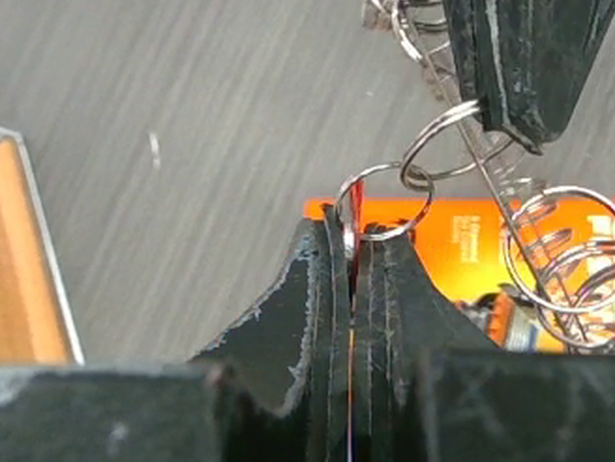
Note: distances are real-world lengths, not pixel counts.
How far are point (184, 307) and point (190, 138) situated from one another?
0.334 ft

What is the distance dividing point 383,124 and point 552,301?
0.445 feet

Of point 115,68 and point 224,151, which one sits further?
point 115,68

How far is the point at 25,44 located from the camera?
53.3 cm

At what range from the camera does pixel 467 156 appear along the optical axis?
14.87 inches

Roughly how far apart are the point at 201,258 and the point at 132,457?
41.2 centimetres

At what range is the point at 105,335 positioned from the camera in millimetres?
462

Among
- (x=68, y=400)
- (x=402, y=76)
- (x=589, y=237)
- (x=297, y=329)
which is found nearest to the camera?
(x=68, y=400)

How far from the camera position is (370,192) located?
15.74 inches

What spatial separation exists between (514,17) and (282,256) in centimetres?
32.7

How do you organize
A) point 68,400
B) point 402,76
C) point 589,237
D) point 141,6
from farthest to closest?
point 141,6 → point 402,76 → point 589,237 → point 68,400

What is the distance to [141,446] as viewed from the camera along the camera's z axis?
0.107ft

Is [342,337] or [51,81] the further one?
[51,81]

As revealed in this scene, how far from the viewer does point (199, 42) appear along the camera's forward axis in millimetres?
465

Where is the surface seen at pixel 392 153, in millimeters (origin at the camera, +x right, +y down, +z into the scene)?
(47, -43, 398)

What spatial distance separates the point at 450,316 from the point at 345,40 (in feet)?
1.142

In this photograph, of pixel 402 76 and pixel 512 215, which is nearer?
pixel 512 215

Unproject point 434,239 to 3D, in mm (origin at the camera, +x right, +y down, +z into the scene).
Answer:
(62, 4, 357)

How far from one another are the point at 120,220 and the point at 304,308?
15.38 inches

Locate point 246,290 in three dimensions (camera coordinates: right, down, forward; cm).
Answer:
(-3.3, 3.2, 42.5)

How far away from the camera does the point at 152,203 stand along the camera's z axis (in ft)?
1.516

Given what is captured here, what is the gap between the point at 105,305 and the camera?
0.466 m

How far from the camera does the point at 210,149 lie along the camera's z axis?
0.450 metres
